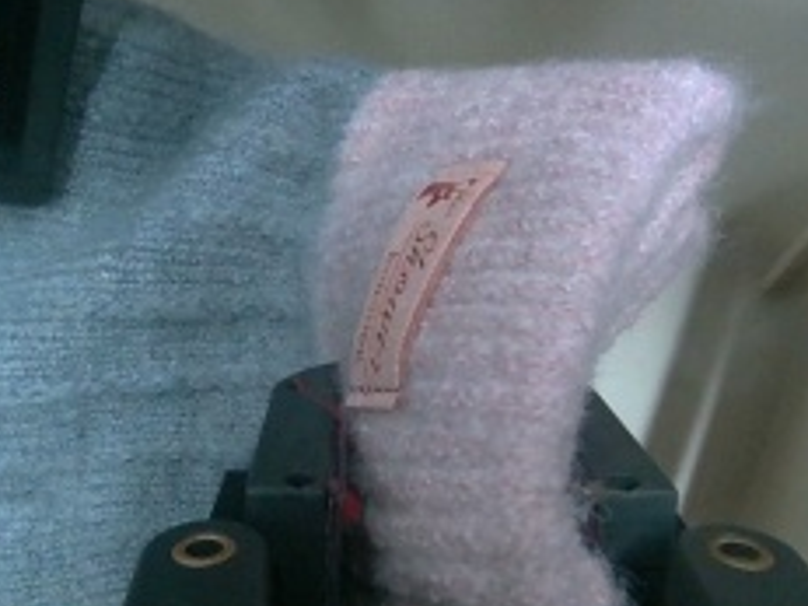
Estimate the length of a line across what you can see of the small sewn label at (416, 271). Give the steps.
Actual size ≈ 2.9 cm
Edge pixels: (354, 409), (464, 166)
Size in pixels = √((464 - 354)² + (409 - 166)²) = 267 px
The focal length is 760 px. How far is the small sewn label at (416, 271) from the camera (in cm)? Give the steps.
Depth = focal length · actual size / size in pixels = 760 · 2.9 / 267 = 8.3 cm
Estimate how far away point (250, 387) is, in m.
0.11
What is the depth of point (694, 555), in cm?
7.1
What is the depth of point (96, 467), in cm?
10.6
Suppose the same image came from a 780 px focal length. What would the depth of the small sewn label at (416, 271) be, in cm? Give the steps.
Depth = focal length · actual size / size in pixels = 780 · 2.9 / 267 = 8.5 cm
